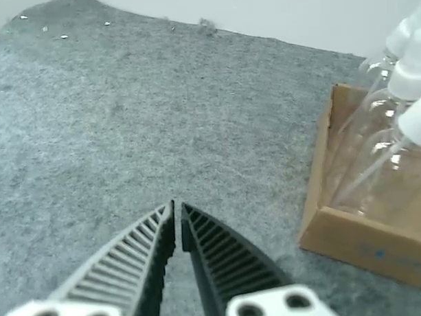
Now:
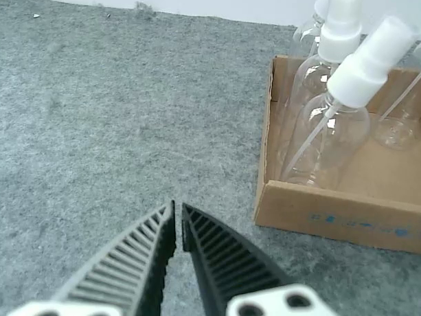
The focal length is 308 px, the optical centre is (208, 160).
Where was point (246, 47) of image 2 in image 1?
[303, 71]
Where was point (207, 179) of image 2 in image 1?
[255, 196]
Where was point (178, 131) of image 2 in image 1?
[231, 146]
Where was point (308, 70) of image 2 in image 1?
[375, 103]
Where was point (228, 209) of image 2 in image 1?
[273, 228]
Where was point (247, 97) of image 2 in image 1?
[300, 120]
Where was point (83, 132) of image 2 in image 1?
[141, 136]
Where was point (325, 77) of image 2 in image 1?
[391, 112]
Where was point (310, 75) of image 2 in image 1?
[376, 108]
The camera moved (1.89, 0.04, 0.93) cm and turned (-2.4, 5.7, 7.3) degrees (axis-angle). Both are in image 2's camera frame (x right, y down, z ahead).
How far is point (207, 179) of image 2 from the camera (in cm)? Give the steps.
Match in image 1: (255, 196)
Lens distortion: small
With the camera's turn undone = (255, 196) rotated by (2.4, -5.7, -7.3) degrees = (227, 178)
Shift in x = 227 − 207 = 20 px
Pixels from centre = 227 − 208 = 19 px
Depth = (focal length × move right − pixels from centre × move ahead) ÷ shift = (308 × 1.89 − 19 × 0.93) ÷ 20 = (582.12 − 17.67) ÷ 20 = 564.45 ÷ 20 = 28.2 cm
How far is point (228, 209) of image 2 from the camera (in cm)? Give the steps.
Match in image 1: (273, 228)
Lens distortion: small
With the camera's turn undone = (273, 228) rotated by (2.4, -5.7, -7.3) degrees = (248, 207)
Shift in x = 248 − 228 = 20 px
Pixels from centre = 248 − 208 = 40 px
Depth = (focal length × move right − pixels from centre × move ahead) ÷ shift = (308 × 1.89 − 40 × 0.93) ÷ 20 = (582.12 − 37.2) ÷ 20 = 544.92 ÷ 20 = 27.2 cm
